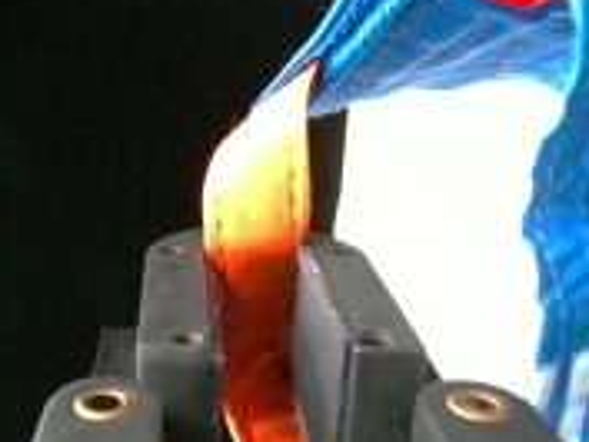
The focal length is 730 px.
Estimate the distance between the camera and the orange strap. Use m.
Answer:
0.13 m
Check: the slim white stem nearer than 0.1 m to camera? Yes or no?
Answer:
no slim white stem in this image
